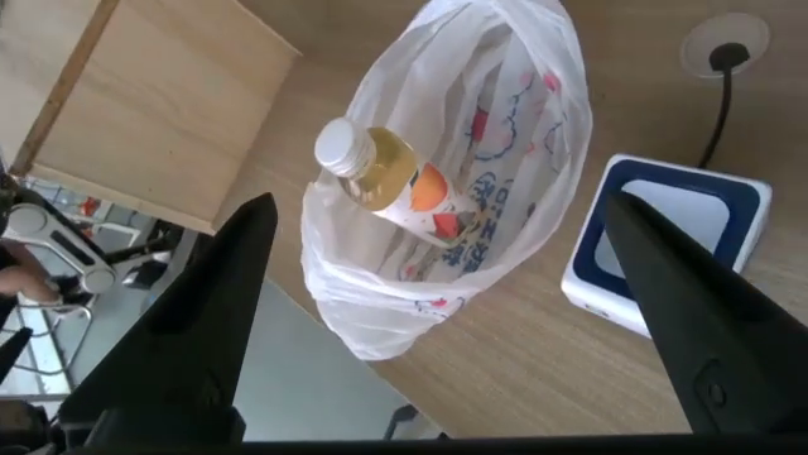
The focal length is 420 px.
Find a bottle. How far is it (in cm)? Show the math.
Position in the image: (392, 181)
Endpoints: (371, 211), (417, 154)
Size in the image = sqrt((417 - 371)^2 + (211 - 154)^2) = 73 px
True size ≈ 5.7 cm
Depth = focal length * true size / size in the image = 420 * 5.7 / 73 = 32.8 cm
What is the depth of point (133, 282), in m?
1.857
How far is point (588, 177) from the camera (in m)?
0.369
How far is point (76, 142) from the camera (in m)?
0.539
